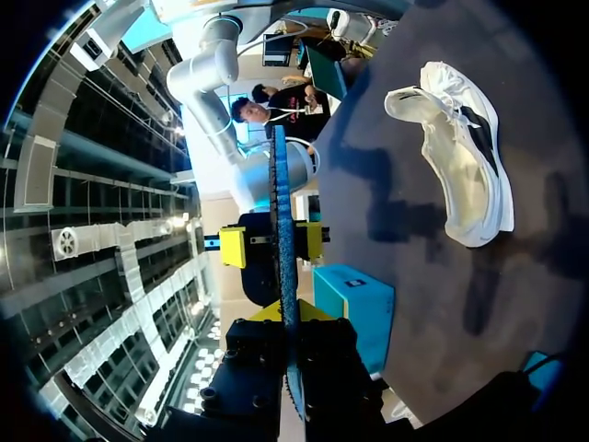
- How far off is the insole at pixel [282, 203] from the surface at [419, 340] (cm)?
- about 47.1 cm
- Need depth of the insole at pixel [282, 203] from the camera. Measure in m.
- about 0.081 m
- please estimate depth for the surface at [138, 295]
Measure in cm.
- about 318.6 cm
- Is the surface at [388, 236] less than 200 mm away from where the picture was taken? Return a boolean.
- false
